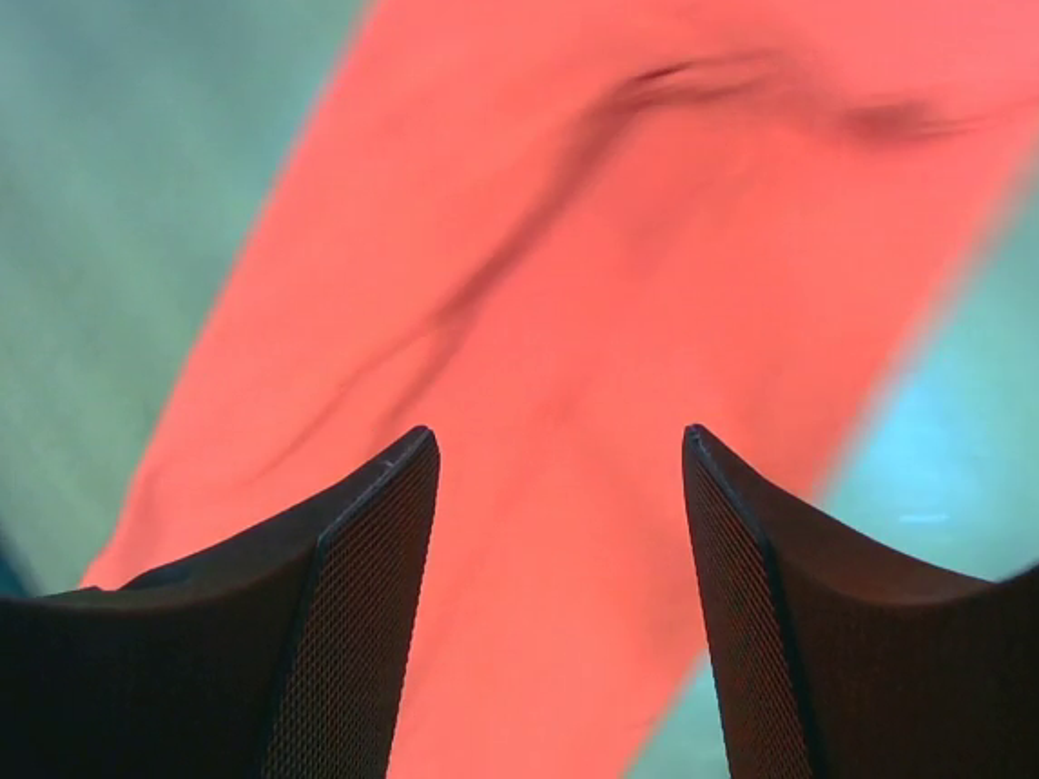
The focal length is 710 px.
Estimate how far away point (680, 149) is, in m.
0.253
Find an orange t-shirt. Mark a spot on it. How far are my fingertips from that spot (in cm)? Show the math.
Where the fingertips would meet: at (556, 442), depth ≈ 14.9 cm
Orange t-shirt: at (639, 173), depth ≈ 25.7 cm
Forward = object depth − fingertip depth = 25.7 − 14.9 = 10.8 cm
Right of the fingertips ≈ 2.6 cm
Down from the fingertips ≈ -8.3 cm
Total distance = √(forward² + right² + down²) = √(10.8² + 2.6² + (-8.3)²) = 13.9 cm
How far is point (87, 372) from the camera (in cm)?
32.1
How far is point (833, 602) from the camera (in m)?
0.061
